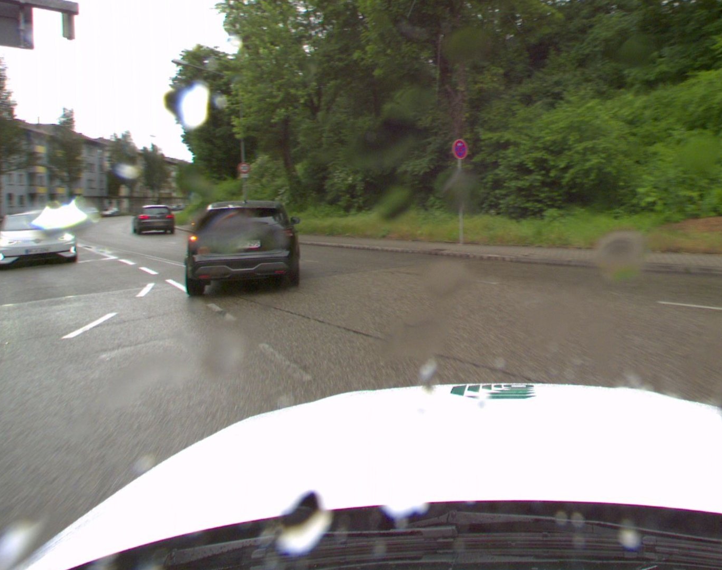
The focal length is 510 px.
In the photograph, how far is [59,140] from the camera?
73942 millimetres

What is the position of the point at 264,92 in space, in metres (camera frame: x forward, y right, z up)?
(26.89, -4.87, 9.78)

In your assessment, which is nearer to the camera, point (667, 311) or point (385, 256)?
point (667, 311)

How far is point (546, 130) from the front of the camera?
16.4 m

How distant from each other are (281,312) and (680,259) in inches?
307

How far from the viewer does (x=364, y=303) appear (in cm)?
771

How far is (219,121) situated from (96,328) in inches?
1967

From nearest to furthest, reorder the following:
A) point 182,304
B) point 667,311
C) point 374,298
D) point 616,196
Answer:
point 667,311 < point 374,298 < point 182,304 < point 616,196

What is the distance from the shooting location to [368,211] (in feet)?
88.3

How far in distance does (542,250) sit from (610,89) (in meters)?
17.6

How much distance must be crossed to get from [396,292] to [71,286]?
286 inches

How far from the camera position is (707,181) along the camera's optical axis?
43.9 feet

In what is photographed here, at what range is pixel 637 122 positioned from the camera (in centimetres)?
1773

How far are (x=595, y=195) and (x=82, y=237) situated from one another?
16326 mm

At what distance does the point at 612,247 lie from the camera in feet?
38.2

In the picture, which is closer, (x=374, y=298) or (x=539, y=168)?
(x=374, y=298)

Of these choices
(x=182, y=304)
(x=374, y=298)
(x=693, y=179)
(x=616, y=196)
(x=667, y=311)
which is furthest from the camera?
(x=616, y=196)

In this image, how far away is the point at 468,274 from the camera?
10096 mm

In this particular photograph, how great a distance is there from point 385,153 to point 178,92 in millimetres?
38443

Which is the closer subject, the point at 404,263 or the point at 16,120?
the point at 404,263

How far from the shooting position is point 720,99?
520 inches

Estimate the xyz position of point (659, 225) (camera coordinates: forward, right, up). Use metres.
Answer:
(12.88, 8.37, 1.49)

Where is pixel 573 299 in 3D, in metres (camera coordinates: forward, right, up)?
(6.97, 3.02, -0.27)
